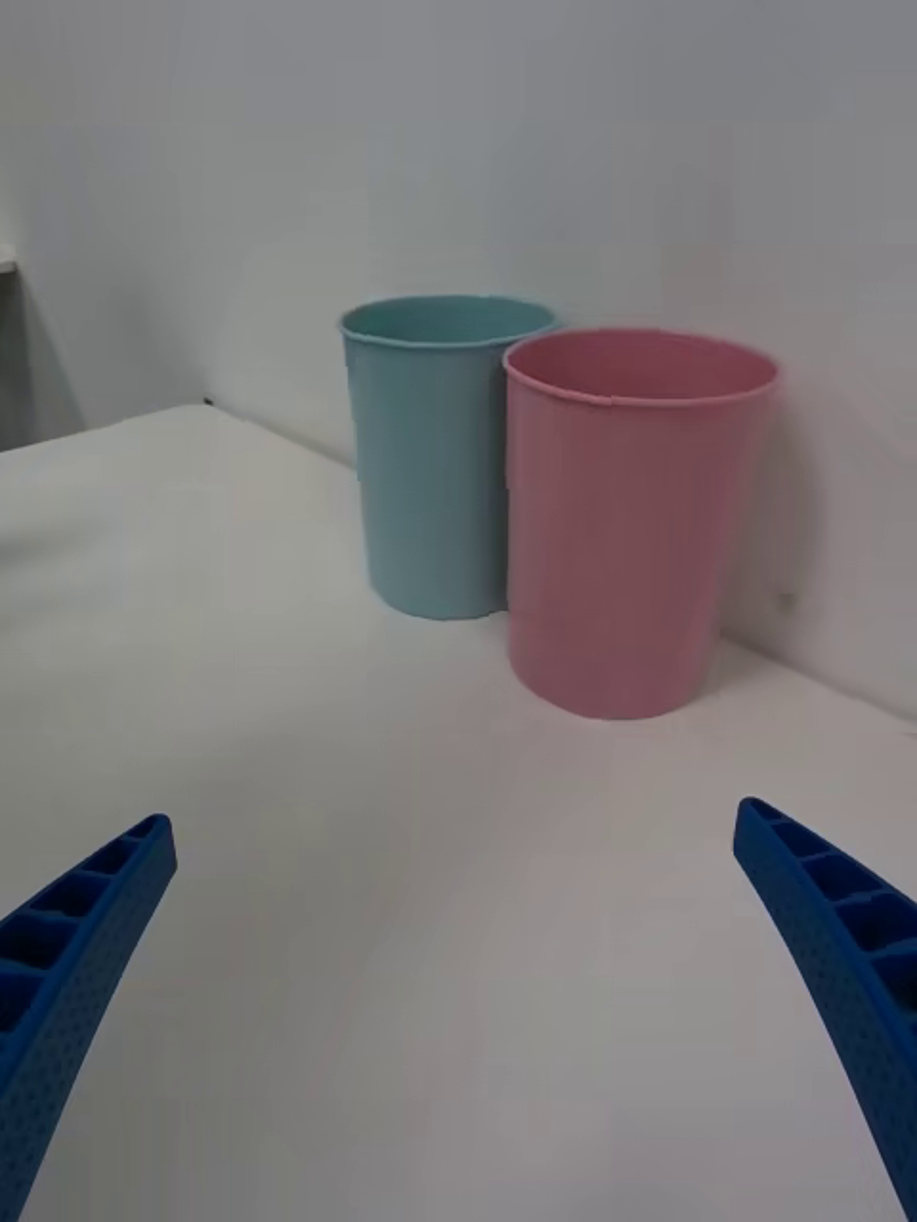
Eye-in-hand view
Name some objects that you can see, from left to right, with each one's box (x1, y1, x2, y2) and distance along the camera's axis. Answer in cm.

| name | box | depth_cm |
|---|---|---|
| light blue plastic cup | [340, 296, 556, 619] | 49.9 |
| pink plastic cup | [504, 328, 779, 718] | 40.3 |

